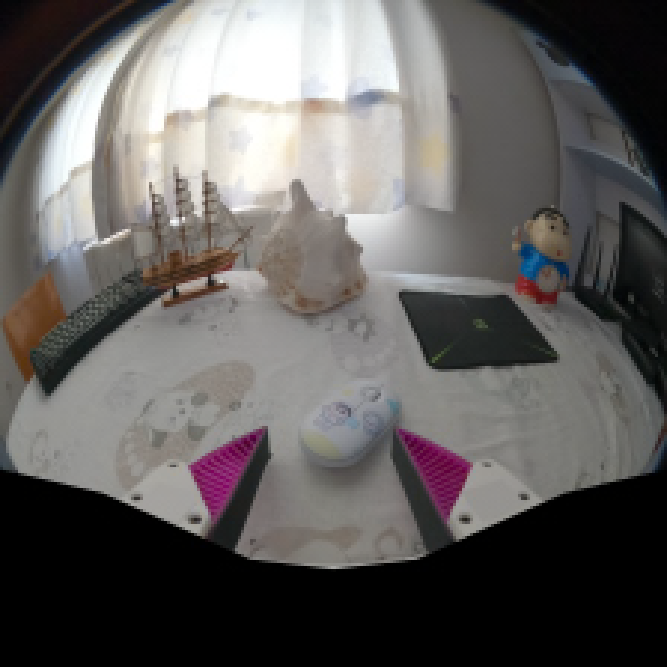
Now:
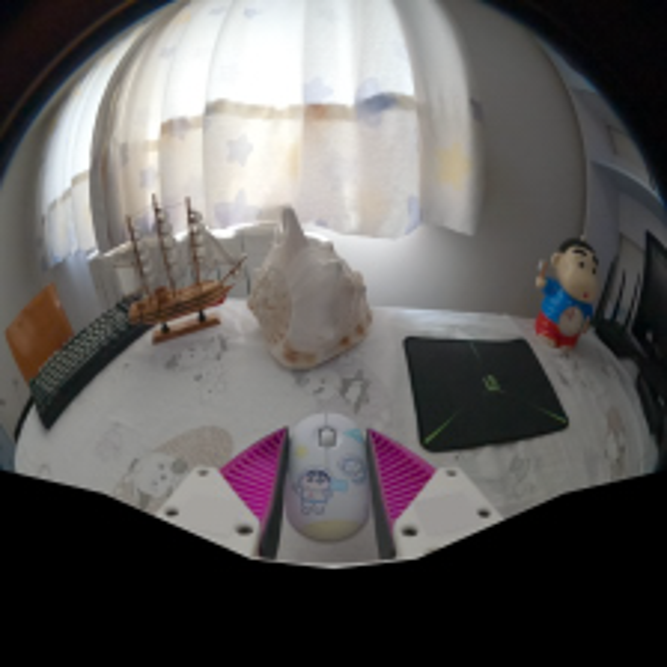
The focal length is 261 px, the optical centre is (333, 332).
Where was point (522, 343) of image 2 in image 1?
[505, 298]
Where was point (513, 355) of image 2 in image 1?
[498, 306]
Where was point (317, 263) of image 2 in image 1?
[323, 221]
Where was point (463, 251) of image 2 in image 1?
[444, 229]
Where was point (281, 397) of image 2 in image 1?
[296, 334]
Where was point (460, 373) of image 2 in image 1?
[451, 316]
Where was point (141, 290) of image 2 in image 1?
[155, 254]
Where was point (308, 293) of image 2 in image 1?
[317, 244]
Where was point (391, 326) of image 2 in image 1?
[386, 284]
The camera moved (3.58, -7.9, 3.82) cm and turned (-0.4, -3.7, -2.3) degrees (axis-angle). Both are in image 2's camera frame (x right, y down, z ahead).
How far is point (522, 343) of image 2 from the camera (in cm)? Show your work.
Match in image 1: (505, 298)
Lens distortion: too large to triangulate
Depth ≈ 38.6 cm
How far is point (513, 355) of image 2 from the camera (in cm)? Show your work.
Match in image 1: (498, 306)
Lens distortion: too large to triangulate
Depth ≈ 36.0 cm
